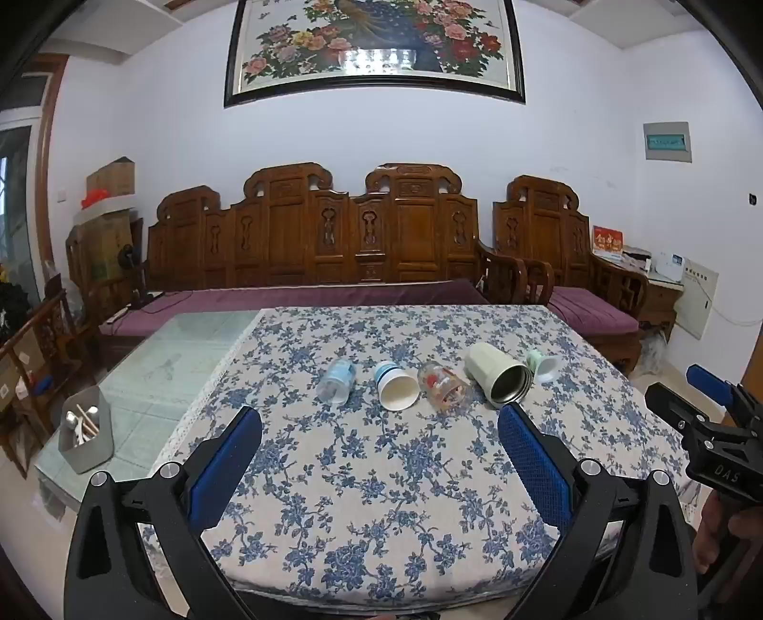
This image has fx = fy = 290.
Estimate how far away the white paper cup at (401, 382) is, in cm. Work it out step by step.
True size ≈ 7.0 cm
Opposite edges: (377, 389), (416, 379)
Apparent size = √((416 − 377)² + (389 − 379)²) = 40 px
Distance from the camera = focal length × true size / apparent size = 290 × 7.0 / 40 = 50.8 cm
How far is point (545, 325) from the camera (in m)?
0.82
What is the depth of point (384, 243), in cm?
152.4
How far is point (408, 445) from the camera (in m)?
0.43
